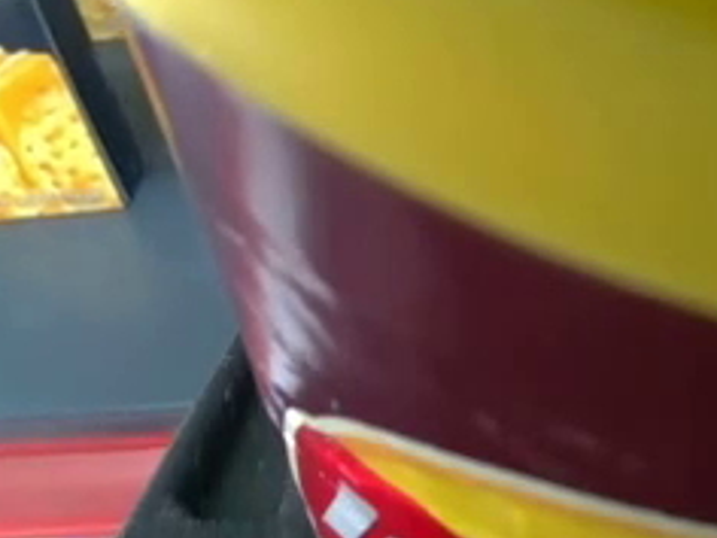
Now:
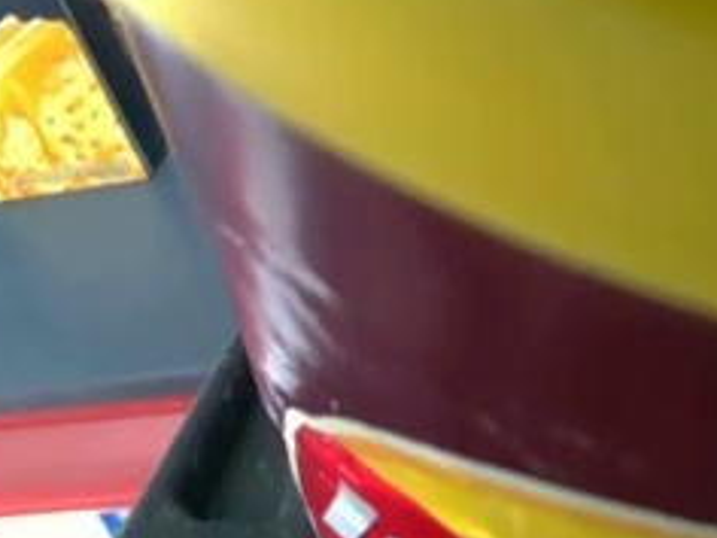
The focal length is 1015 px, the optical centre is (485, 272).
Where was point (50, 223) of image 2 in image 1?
[24, 246]
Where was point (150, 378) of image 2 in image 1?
[123, 412]
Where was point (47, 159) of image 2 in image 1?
[23, 184]
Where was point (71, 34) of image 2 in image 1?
[55, 67]
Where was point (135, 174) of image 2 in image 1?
[110, 203]
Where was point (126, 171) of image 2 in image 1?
[101, 199]
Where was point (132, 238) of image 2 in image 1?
[107, 265]
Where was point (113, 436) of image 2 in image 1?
[84, 468]
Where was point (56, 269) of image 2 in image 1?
[29, 295]
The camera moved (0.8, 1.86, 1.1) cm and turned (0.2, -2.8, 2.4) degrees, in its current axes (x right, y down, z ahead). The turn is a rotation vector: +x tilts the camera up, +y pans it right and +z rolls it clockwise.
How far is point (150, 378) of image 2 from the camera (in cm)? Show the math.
Same point in image 1: (123, 412)
Lens distortion: small
Without the rotation = (123, 412) rotated by (-0.2, 2.8, -2.4) degrees = (184, 427)
Disparity in y = 427 - 378 = 49 px
Pixels from centre = 427 - 272 = 155 px
Depth = (focal length × move down - pixels from centre × move ahead) / disparity = (1015 × 1.86 - 155 × 1.1) / 49 = (1887.9 - 170.5) / 49 = 1717.4 / 49 = 35.0 cm
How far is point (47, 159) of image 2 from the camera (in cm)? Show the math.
Same point in image 1: (23, 184)
Lens distortion: small
Without the rotation = (23, 184) rotated by (-0.2, 2.8, -2.4) degrees = (79, 207)
Disparity in y = 207 - 159 = 48 px
Pixels from centre = 207 - 272 = -65 px
Depth = (focal length × move down - pixels from centre × move ahead) / disparity = (1015 × 1.86 - (-65) × 1.1) / 48 = (1887.9 - (-71.5)) / 48 = 1959.4 / 48 = 40.8 cm
